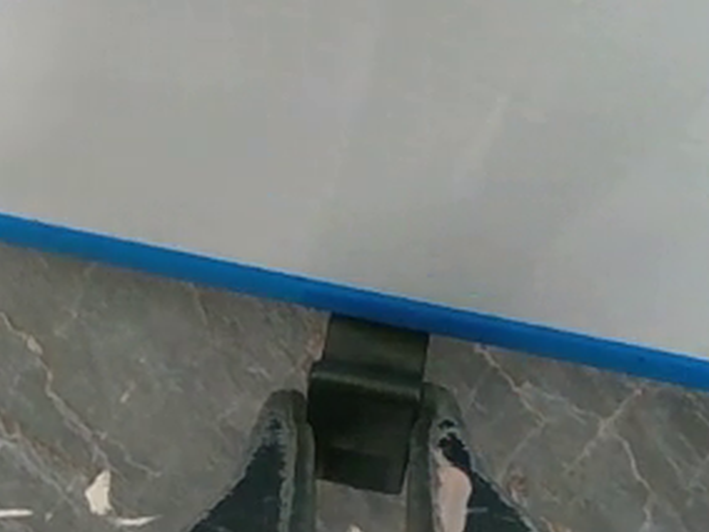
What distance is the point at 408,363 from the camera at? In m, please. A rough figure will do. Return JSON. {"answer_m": 0.15}
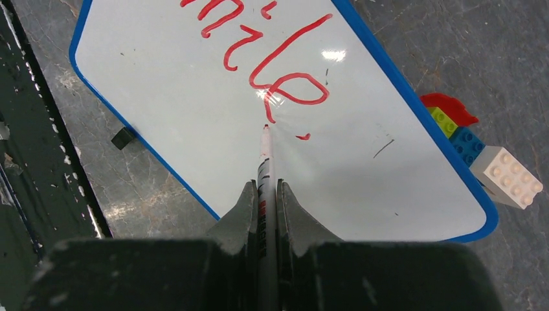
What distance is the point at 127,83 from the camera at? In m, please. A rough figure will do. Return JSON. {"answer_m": 0.23}
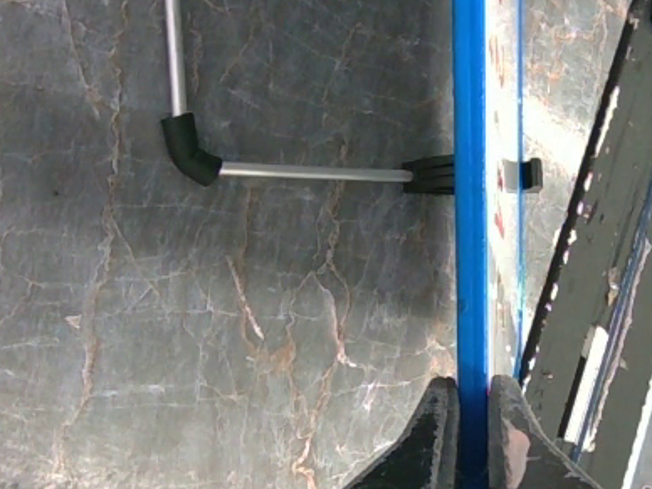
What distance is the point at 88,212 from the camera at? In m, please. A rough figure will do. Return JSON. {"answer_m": 0.25}
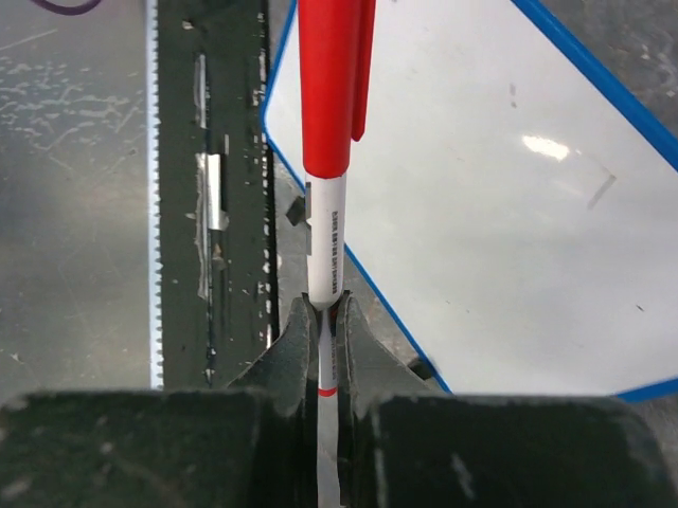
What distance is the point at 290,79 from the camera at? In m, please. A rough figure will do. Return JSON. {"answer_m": 0.33}
